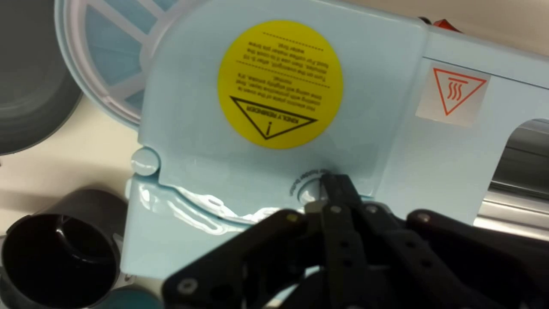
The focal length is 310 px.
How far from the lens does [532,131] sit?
19.2 centimetres

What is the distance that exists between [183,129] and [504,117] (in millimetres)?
175

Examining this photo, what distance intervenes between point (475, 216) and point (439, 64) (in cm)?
9.5

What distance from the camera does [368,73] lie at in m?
0.161

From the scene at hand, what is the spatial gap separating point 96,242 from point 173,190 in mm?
301

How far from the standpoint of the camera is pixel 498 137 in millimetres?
178

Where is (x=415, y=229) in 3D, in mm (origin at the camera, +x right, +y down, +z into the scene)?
(52, 28, 118)

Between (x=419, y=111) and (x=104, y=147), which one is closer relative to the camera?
(x=419, y=111)

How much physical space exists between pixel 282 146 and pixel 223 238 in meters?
0.064

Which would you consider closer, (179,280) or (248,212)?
(179,280)

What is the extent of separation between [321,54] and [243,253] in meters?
0.104

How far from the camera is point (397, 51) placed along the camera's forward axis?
0.161 metres

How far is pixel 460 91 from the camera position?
17.0 cm

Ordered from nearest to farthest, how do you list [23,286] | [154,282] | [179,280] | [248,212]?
[179,280]
[248,212]
[23,286]
[154,282]

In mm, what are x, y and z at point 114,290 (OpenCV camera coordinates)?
(-212, 178, 416)

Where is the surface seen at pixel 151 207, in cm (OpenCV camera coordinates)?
(-6.9, 2.9, 17.5)

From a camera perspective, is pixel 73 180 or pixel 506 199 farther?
pixel 73 180

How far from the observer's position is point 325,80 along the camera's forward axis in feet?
0.521

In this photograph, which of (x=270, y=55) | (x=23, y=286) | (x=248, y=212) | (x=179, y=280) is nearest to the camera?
(x=179, y=280)

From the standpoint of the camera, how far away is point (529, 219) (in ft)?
0.690

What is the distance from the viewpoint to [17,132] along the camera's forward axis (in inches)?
13.84

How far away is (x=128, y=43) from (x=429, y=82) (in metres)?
0.167

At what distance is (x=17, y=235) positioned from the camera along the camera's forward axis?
1.071 ft
